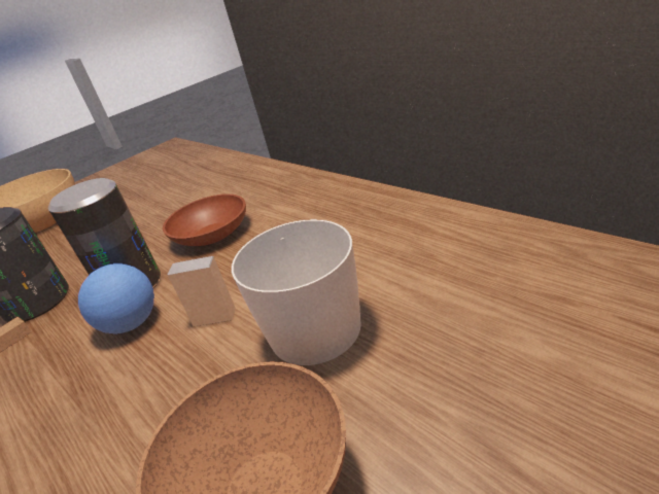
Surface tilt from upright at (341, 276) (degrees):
3
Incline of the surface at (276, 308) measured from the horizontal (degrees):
87
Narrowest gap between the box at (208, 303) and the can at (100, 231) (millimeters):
84
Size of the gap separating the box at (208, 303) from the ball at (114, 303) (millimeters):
37
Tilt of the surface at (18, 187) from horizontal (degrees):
82
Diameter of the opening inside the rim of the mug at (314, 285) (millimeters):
92
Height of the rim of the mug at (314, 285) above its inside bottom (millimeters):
74
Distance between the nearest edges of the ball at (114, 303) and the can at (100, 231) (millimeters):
5
